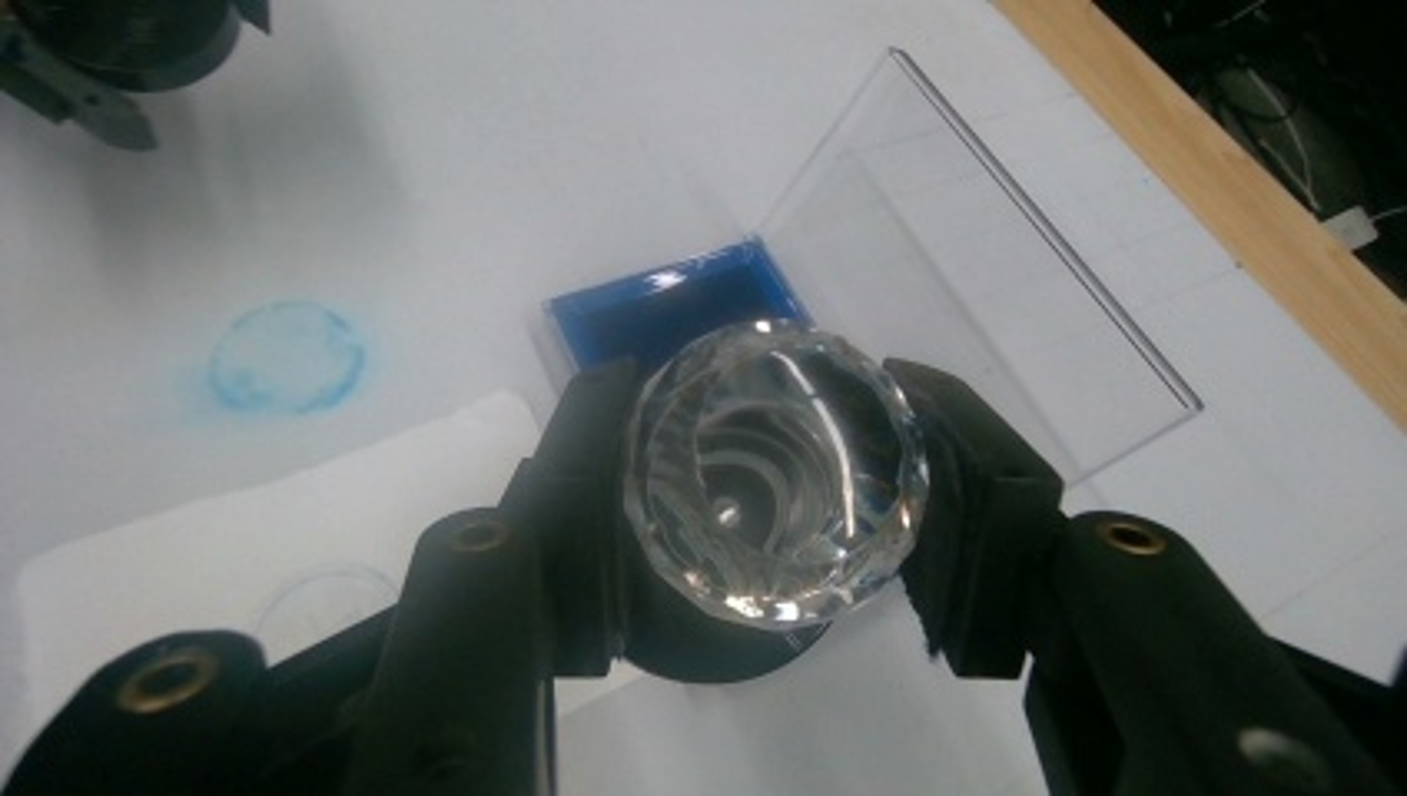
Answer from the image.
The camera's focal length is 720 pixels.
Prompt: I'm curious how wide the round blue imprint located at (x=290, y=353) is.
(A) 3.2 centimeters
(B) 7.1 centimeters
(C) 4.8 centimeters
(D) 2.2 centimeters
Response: C

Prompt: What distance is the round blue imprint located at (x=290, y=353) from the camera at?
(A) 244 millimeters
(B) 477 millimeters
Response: A

